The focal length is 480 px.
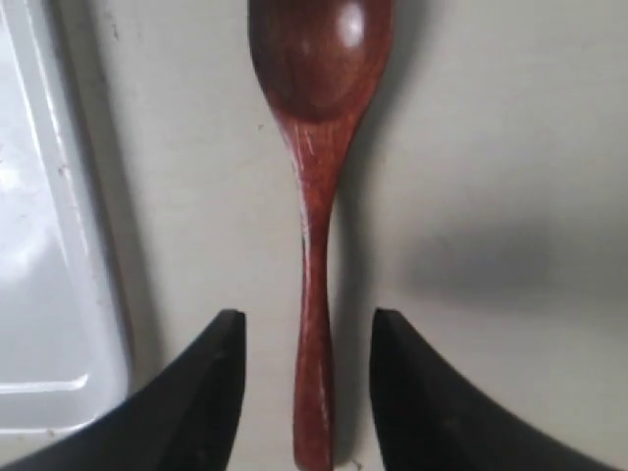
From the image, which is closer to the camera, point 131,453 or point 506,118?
point 131,453

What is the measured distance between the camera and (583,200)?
0.474 feet

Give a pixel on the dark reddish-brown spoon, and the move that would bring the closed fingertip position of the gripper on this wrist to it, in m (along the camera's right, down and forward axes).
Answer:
(316,196), offset (0.002, -0.037, 0.022)

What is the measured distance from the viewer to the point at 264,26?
13.2cm

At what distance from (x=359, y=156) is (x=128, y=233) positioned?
3.26 inches

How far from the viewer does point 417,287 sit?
15.8 centimetres

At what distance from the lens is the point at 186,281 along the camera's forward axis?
168 millimetres

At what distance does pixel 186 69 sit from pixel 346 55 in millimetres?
50

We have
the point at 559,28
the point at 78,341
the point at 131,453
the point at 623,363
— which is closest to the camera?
the point at 131,453

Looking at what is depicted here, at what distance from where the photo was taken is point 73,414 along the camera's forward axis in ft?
0.599

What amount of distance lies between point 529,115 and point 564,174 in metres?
0.021

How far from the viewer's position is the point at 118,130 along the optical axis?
15.6 cm

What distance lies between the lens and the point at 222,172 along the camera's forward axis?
15.6cm

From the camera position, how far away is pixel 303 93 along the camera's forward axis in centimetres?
13.7

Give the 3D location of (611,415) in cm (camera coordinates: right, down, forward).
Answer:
(10.0, 6.7, 16.2)

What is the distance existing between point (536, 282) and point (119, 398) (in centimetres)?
14.9

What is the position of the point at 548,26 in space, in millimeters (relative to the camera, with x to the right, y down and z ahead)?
(64, -52, 133)

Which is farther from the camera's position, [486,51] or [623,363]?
[623,363]
